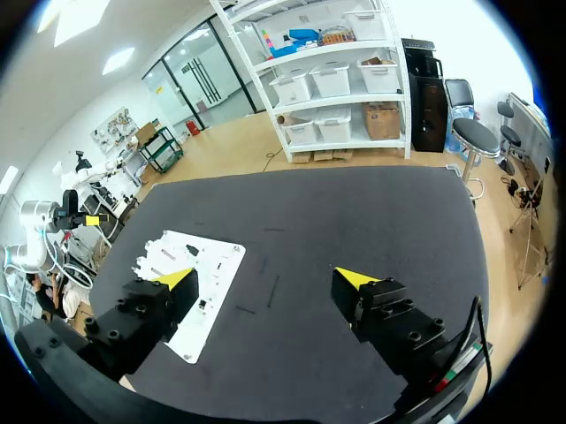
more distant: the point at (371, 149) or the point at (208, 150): the point at (208, 150)
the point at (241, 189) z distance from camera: 0.50 meters
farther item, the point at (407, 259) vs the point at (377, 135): the point at (377, 135)
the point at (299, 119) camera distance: 1.41 meters
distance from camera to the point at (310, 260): 0.29 meters
